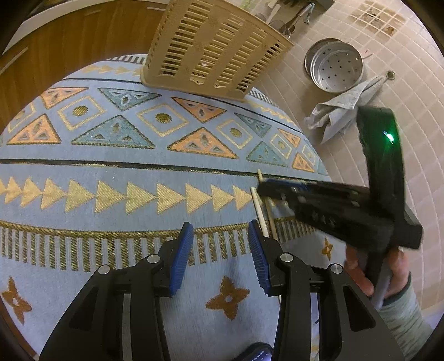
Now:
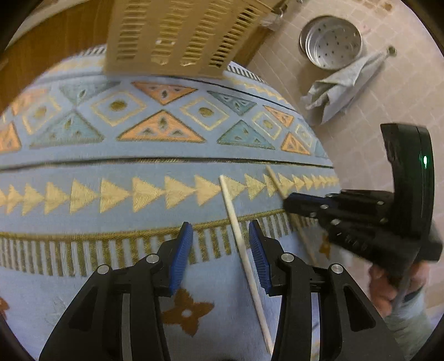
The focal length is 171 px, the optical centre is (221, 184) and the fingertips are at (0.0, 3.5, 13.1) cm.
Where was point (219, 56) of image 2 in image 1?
[245, 82]
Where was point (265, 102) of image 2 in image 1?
[278, 124]
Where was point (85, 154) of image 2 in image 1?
[138, 158]
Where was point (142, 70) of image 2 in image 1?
[179, 87]
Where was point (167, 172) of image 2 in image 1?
[212, 181]
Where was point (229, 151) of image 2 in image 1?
[255, 167]
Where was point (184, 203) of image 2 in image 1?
[226, 207]
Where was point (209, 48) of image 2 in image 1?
[239, 74]
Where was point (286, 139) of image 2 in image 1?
[295, 159]
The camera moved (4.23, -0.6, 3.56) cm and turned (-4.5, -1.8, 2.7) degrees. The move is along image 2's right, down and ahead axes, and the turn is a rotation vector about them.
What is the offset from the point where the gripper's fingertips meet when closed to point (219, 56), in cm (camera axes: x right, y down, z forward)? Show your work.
Same point in image 1: (245, 82)
Lens distortion: too large to triangulate
Depth by eye ≈ 19.7 cm
Right of the camera ≈ -0.4 cm
Down from the camera ≈ -18.5 cm
Offset = (right, down, depth) − fingertips = (-0.4, -18.5, 19.7) − (0.0, 3.5, 13.1) = (-0.4, -22.0, 6.6) cm
Between the fingers? no
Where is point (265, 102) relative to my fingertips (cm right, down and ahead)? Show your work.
Same point in image 1: (278, 124)
Lens distortion: large, but it has little effect on this depth
With the camera's turn undone = (278, 124) rotated by (4.5, 1.8, -2.7) degrees = (283, 105)
Disparity in x = 283 − 265 = 18 px
Pixels from centre = 283 − 221 = 62 px
Depth = (focal length × move right − pixels from centre × move ahead) / disparity = (171 × 4.23 − 62 × 3.56) / 18 = (723.33 − 220.72) / 18 = 502.61 / 18 = 27.9 cm
Right of the camera ≈ 7.9 cm
Down from the camera ≈ -15.0 cm
Offset = (right, down, depth) − fingertips = (7.9, -15.0, 27.9) − (0.0, 3.5, 13.1) = (7.9, -18.5, 14.8) cm
Between the fingers? no
